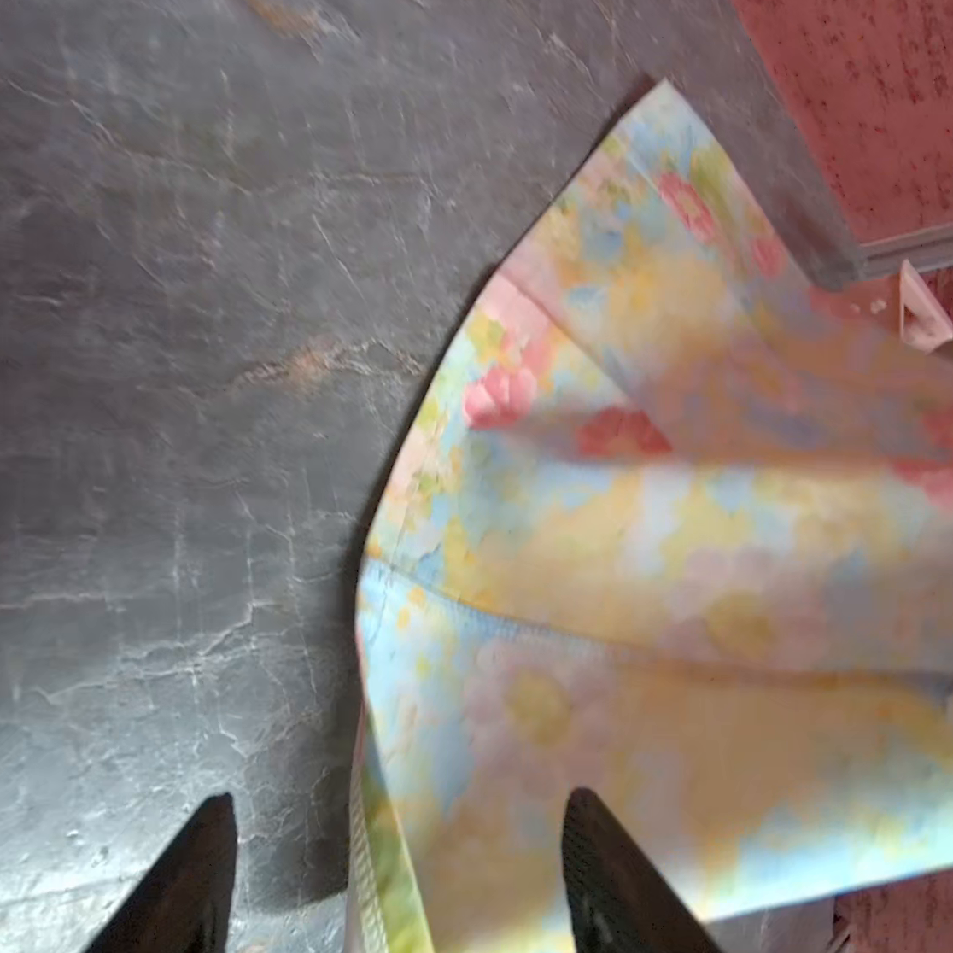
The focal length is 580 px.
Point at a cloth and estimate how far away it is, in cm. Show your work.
Location: (767, 582)
Endpoints: (630, 113), (830, 892)
Apparent size = √((830 − 630)² + (892 − 113)²) = 804 px
True size ≈ 33.4 cm
Depth = focal length × true size / apparent size = 580 × 33.4 / 804 = 24.1 cm
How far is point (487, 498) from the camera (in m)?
0.222
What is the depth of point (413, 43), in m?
0.215
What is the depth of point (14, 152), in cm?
13.4
